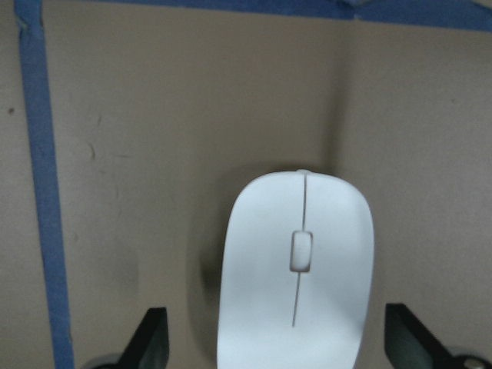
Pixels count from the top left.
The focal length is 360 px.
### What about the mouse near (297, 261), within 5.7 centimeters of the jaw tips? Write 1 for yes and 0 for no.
1

